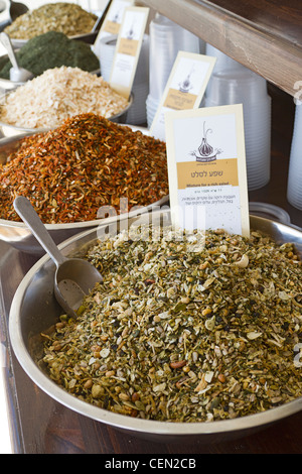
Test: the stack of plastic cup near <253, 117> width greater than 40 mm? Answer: Yes.
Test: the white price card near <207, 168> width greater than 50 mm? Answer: Yes.
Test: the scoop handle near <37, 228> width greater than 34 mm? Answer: No.
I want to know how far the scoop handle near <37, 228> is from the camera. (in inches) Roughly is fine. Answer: 39 in.
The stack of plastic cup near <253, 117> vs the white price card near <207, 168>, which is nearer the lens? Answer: The white price card.
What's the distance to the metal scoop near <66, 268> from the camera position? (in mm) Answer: 971 mm.
